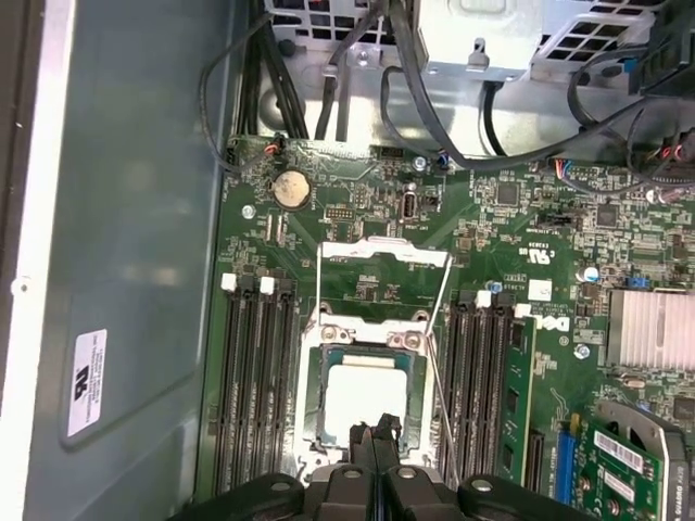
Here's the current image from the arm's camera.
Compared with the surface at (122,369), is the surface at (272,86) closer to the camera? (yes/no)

No

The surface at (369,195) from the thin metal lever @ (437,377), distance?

109 millimetres

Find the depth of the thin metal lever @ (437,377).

238 millimetres

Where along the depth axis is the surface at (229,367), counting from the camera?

240 millimetres

